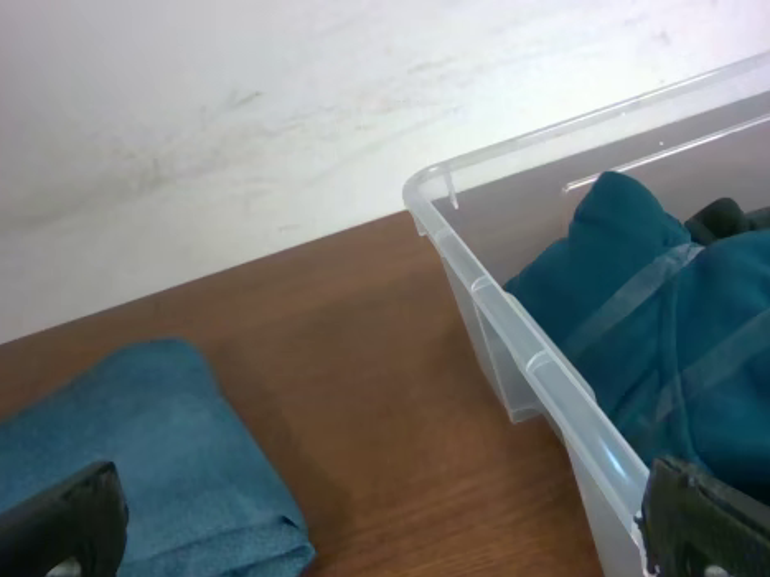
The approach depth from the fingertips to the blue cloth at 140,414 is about 19.5 cm.
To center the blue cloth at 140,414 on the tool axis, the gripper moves 15.5 cm to the left and 13.9 cm down.
